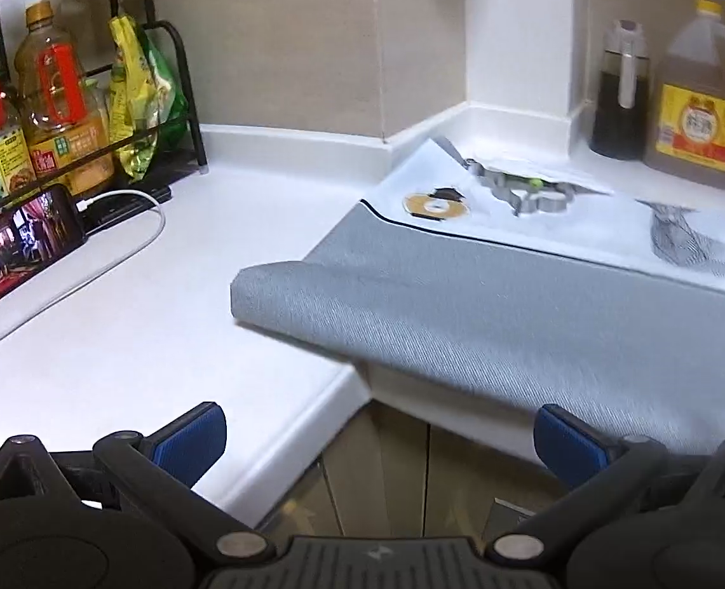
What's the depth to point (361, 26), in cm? 42.1 centimeters.
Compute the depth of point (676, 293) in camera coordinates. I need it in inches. 12.2 inches.
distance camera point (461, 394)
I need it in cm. 26.5 centimeters.
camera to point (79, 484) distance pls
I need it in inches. 3.4 inches.
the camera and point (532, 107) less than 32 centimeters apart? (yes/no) No.
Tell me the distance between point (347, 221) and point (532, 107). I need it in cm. 35.2 centimeters.
